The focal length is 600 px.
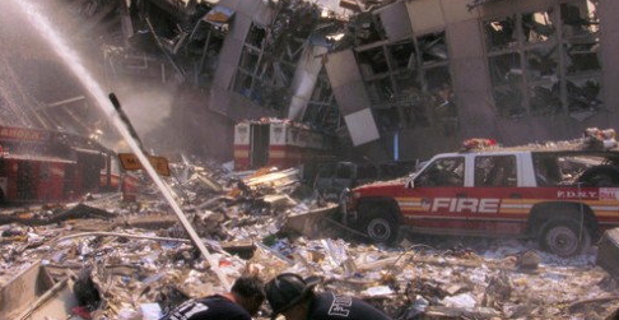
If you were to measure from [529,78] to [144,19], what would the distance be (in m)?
16.9

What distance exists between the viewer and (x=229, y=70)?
24077mm

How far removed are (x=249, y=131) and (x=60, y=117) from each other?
338 inches

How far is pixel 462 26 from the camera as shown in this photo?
17510mm

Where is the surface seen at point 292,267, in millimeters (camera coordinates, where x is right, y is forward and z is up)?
(-246, 8485, -1507)

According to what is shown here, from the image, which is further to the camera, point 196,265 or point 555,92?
point 555,92

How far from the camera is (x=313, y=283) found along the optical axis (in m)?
2.94

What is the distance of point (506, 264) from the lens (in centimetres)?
861

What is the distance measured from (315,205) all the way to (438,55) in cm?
749

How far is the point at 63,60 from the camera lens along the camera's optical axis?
24.6 metres

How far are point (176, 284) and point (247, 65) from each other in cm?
1827

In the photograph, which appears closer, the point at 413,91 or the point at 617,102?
the point at 617,102

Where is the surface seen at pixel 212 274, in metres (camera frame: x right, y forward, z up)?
(-1.26, 7.74, -1.48)

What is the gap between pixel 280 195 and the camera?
13861 millimetres

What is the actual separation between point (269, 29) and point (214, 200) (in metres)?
11.0

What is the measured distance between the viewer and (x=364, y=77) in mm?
20047

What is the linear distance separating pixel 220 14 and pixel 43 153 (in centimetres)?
1003

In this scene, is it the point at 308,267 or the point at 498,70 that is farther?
the point at 498,70

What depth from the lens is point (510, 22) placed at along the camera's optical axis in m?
17.6

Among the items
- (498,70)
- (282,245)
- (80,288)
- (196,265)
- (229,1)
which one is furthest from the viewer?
(229,1)

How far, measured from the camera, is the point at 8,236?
10870 mm

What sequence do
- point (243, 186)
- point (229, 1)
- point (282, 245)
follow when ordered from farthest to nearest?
1. point (229, 1)
2. point (243, 186)
3. point (282, 245)

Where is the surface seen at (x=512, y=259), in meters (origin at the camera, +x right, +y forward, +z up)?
(2.96, 8.86, -1.45)
